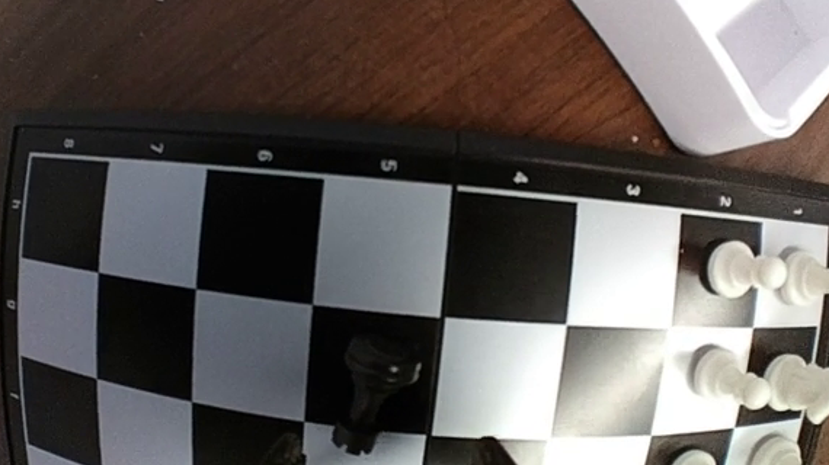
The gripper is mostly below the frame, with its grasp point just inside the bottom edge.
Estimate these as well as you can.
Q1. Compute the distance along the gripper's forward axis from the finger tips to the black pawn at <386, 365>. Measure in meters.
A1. Something like 0.023 m.

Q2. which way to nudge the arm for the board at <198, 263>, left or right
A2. Left, as far as I can tell.

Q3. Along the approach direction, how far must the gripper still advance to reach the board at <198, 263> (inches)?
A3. 1.6 in from the fingertips.

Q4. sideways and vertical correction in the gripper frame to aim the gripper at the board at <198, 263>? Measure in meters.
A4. You'd move 0.050 m left and 0.023 m up.

